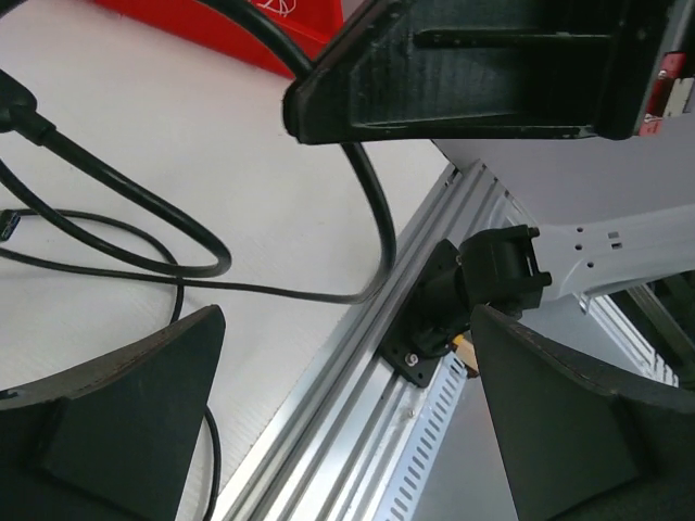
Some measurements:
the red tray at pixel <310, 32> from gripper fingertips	402mm
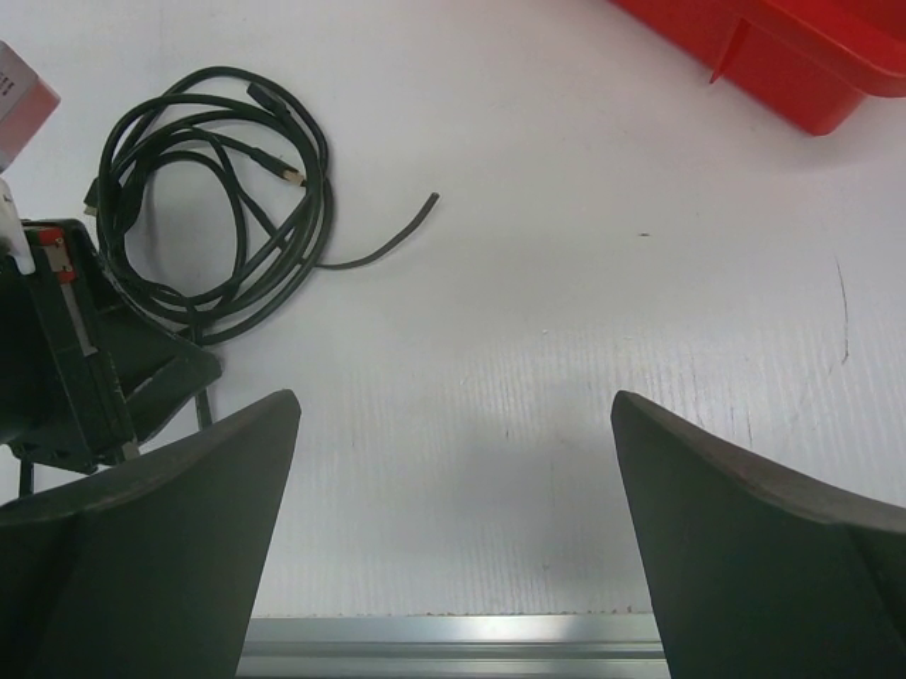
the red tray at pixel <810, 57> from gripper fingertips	206mm
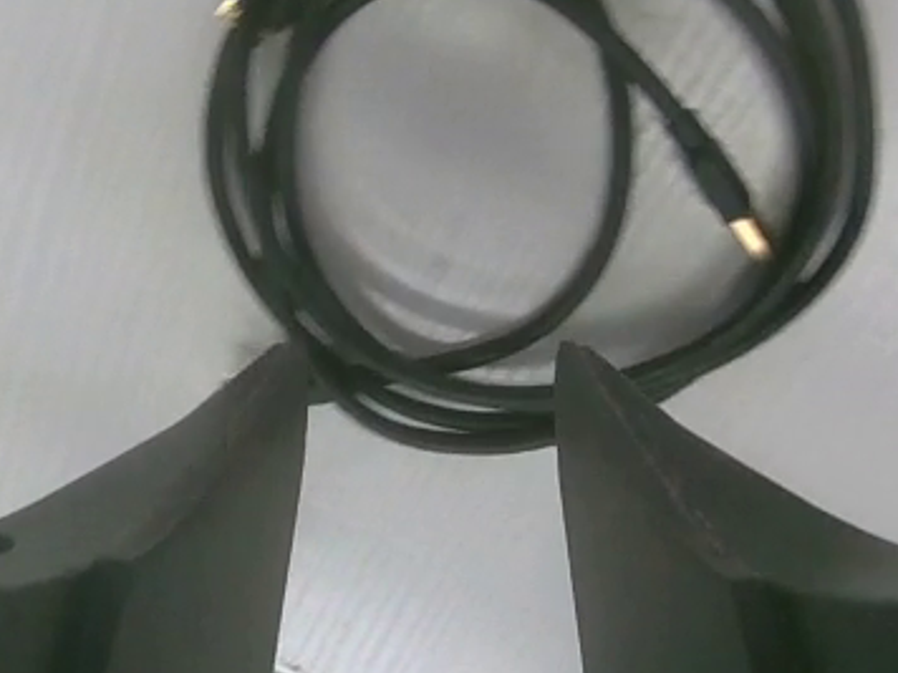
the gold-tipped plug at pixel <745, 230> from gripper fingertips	113mm
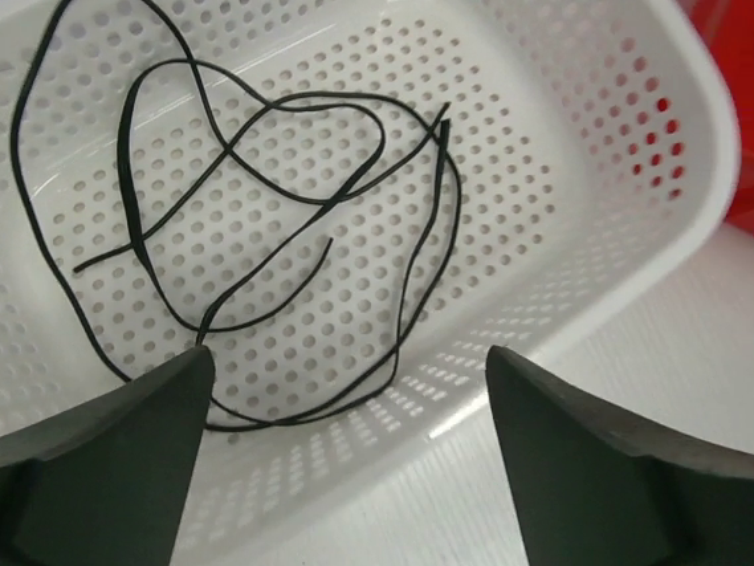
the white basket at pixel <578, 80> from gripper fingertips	233mm
